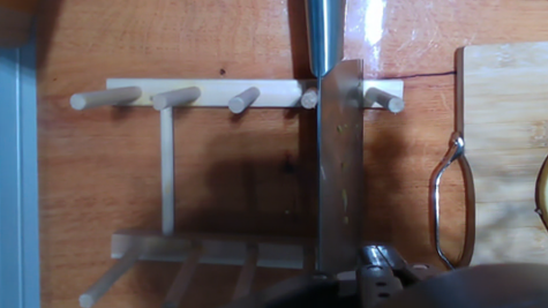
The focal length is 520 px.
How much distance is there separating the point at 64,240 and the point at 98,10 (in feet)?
0.58

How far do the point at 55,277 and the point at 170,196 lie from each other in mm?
115

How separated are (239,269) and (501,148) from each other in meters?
0.21

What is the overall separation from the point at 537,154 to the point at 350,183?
0.447 ft

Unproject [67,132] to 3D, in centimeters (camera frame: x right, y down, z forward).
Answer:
(-15.6, -1.7, 40.1)

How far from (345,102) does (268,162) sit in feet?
0.30

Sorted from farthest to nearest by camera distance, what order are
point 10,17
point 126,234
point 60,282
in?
1. point 60,282
2. point 126,234
3. point 10,17

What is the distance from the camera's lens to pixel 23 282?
0.42 m

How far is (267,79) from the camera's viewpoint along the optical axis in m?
0.39

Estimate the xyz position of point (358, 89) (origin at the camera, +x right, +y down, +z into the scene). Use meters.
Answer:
(0.058, -0.044, 0.355)

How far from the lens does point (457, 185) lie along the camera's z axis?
0.38 meters

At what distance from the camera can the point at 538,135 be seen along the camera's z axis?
361 millimetres

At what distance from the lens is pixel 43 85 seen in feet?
1.30

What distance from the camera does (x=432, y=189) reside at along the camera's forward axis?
1.268ft

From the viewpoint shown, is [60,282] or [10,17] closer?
[10,17]

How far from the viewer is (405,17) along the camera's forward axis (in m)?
0.37

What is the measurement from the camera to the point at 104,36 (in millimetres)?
388

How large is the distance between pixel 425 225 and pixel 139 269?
223mm

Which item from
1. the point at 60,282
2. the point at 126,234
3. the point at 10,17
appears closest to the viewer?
the point at 10,17

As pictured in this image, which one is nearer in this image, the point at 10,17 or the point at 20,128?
the point at 10,17

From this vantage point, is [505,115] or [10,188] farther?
[10,188]

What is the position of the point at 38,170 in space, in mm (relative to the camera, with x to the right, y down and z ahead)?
(-180, 12, 406)

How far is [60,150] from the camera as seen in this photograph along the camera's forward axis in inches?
15.87
